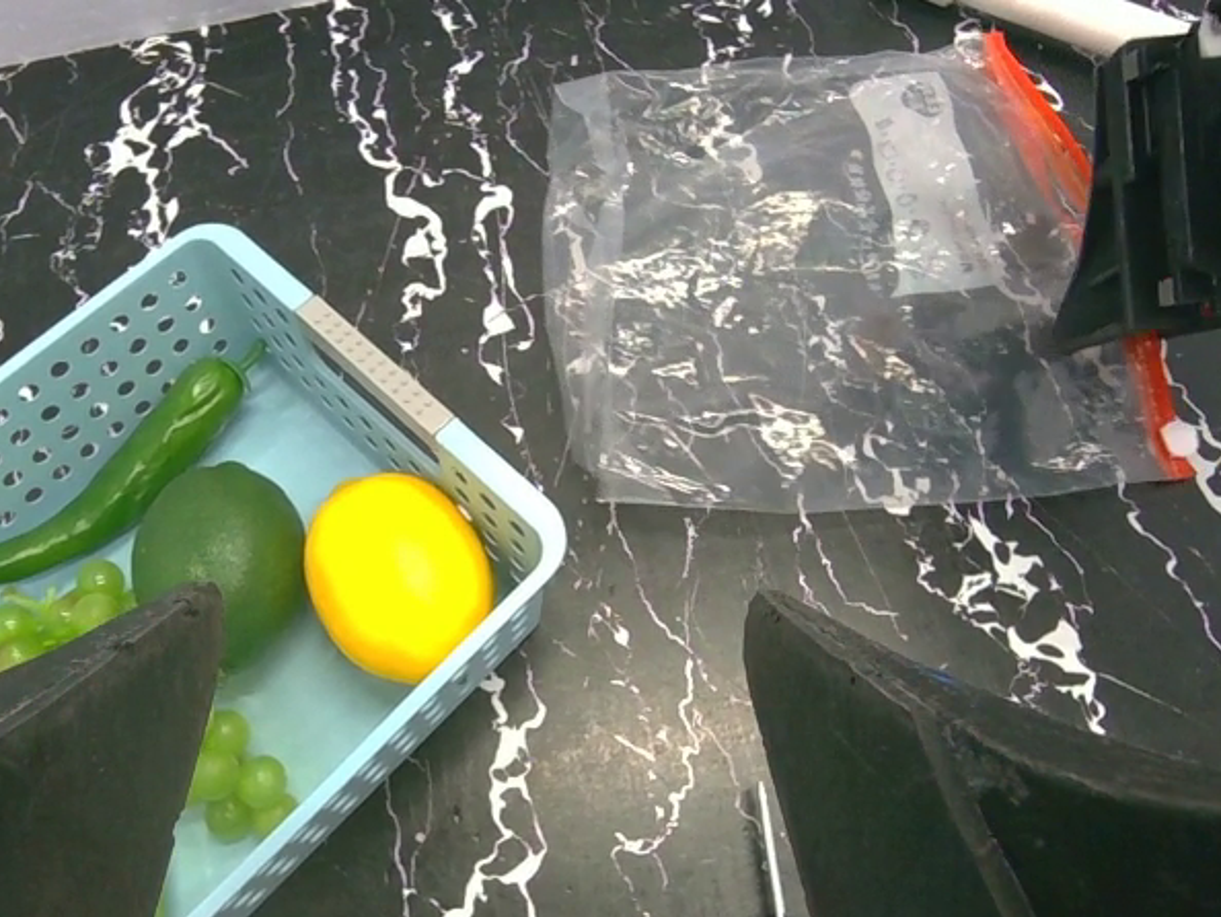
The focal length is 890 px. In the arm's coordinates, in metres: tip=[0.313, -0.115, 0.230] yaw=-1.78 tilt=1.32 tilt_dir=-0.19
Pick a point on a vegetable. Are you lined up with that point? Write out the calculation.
Vegetable: at (161, 451)
Going straight down, the gripper lands at: (520, 785)
Error right in the image ~ -0.151 m
Error up in the image ~ 0.135 m
Image right, in the arm's axes = (cos(yaw), sin(yaw)) = (cos(-1.78), sin(-1.78)) = (-0.208, -0.978)
Image up, in the arm's axes = (-sin(yaw), cos(yaw)) = (0.978, -0.208)
Move = error right * image right + error up * image up = -0.151 * (-0.208, -0.978) + 0.135 * (0.978, -0.208) = (0.163, 0.120) m
New position = tip + move = (0.313, -0.115) + (0.163, 0.120) = (0.476, 0.005) m
Length of the move = sqrt(0.163**2 + 0.120**2) = 0.202 m
Lined up (within 0.02 m)? 0.202 >= 0.02, so no
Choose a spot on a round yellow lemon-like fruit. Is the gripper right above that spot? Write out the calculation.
Round yellow lemon-like fruit: at (397, 570)
Going straight down, the gripper lands at: (520, 785)
Error right in the image ~ -0.041 m
Error up in the image ~ 0.066 m
Image right, in the arm's axes = (cos(yaw), sin(yaw)) = (cos(-1.78), sin(-1.78)) = (-0.208, -0.978)
Image up, in the arm's axes = (-sin(yaw), cos(yaw)) = (0.978, -0.208)
Move = error right * image right + error up * image up = -0.041 * (-0.208, -0.978) + 0.066 * (0.978, -0.208) = (0.073, 0.026) m
New position = tip + move = (0.313, -0.115) + (0.073, 0.026) = (0.386, -0.089) m
Length of the move = sqrt(0.073**2 + 0.026**2) = 0.077 m
Lined up (within 0.02 m)? 0.077 >= 0.02, so no
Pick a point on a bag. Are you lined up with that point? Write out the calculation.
Bag: at (815, 210)
Going straight down, the gripper lands at: (520, 785)
Error right in the image ~ 0.153 m
Error up in the image ~ 0.277 m
Image right, in the arm's axes = (cos(yaw), sin(yaw)) = (cos(-1.78), sin(-1.78)) = (-0.208, -0.978)
Image up, in the arm's axes = (-sin(yaw), cos(yaw)) = (0.978, -0.208)
Move = error right * image right + error up * image up = 0.153 * (-0.208, -0.978) + 0.277 * (0.978, -0.208) = (0.239, -0.207) m
New position = tip + move = (0.313, -0.115) + (0.239, -0.207) = (0.552, -0.322) m
Length of the move = sqrt(0.239**2 + (-0.207)**2) = 0.316 m
Lined up (within 0.02 m)? 0.316 >= 0.02, so no
